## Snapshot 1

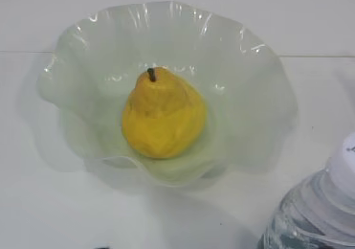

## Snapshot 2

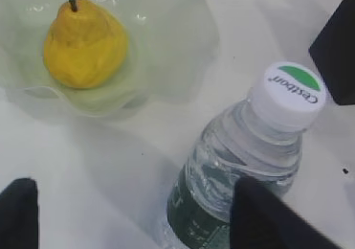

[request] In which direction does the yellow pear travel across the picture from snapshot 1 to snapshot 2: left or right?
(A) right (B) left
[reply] B
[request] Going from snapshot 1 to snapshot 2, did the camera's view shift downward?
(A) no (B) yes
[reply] B
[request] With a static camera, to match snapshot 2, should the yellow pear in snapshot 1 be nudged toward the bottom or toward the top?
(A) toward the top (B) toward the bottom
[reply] A
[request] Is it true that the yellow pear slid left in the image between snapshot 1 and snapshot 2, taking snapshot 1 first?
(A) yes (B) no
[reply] A
